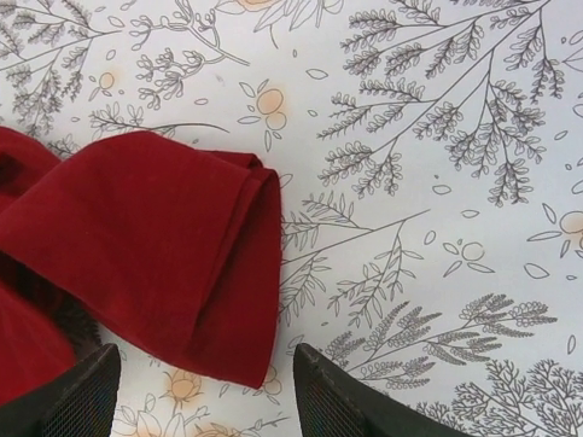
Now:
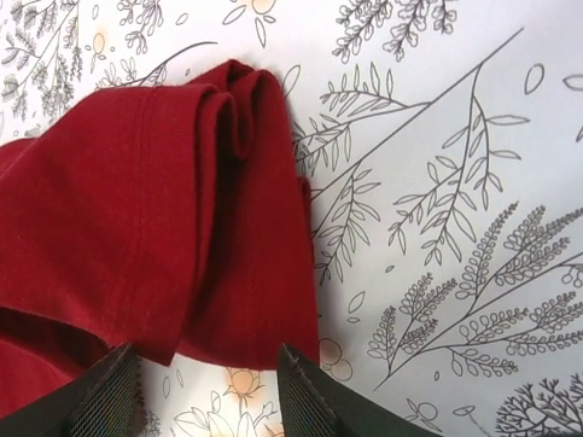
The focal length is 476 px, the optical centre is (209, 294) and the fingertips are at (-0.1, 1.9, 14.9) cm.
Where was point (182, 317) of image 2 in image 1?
[190, 334]
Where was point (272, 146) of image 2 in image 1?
[265, 223]
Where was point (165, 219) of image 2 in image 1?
[191, 252]
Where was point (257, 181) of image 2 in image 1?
[250, 244]
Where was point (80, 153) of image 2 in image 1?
[124, 177]
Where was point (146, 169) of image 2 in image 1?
[186, 212]
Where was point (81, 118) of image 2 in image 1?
[129, 149]
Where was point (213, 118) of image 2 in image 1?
[251, 196]
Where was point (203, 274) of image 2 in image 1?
[206, 300]
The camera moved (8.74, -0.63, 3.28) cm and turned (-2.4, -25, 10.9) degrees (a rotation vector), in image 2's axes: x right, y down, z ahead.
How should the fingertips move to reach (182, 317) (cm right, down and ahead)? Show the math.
Same point in image 1: (190, 334)
Lens distortion: small
Without the rotation = (190, 334) rotated by (2.4, 25, -10.9) degrees = (414, 298)
Disparity in x = 414 - 182 = 232 px
Pixels from centre = 414 - 209 = 205 px
Depth = (focal length * move right - pixels from centre * move ahead) / disparity = (476 * 8.74 - 205 * 3.28) / 232 = (4160.24 - 672.4) / 232 = 3487.84 / 232 = 15.0 cm
Right of the camera = (x - centre x) * depth / focal length = (182 - 209) * 15.0 / 476 = -0.9 cm
Down from the camera = (y - centre y) * depth / focal length = (317 - 294) * 15.0 / 476 = 0.7 cm
From the fingertips = (right, down, depth) - fingertips = (-0.9, 0.7, 15.0) - (-0.1, 1.9, 14.9) = (-0.8, -1.2, 0.1) cm
If I closed now, would that point be between the fingertips? maybe
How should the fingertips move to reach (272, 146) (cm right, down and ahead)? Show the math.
Same point in image 1: (265, 223)
Lens distortion: small
Without the rotation = (265, 223) rotated by (2.4, 25, -10.9) degrees = (483, 156)
Disparity in x = 483 - 272 = 211 px
Pixels from centre = 483 - 209 = 274 px
Depth = (focal length * move right - pixels from centre * move ahead) / disparity = (476 * 8.74 - 274 * 3.28) / 211 = (4160.24 - 898.72) / 211 = 3261.52 / 211 = 15.5 cm
Right of the camera = (x - centre x) * depth / focal length = (272 - 209) * 15.5 / 476 = 2.1 cm
Down from the camera = (y - centre y) * depth / focal length = (146 - 294) * 15.5 / 476 = -4.8 cm
From the fingertips = (right, down, depth) - fingertips = (2.1, -4.8, 15.5) - (-0.1, 1.9, 14.9) = (2.2, -6.7, 0.6) cm
If I closed now, would that point be between the fingertips? no
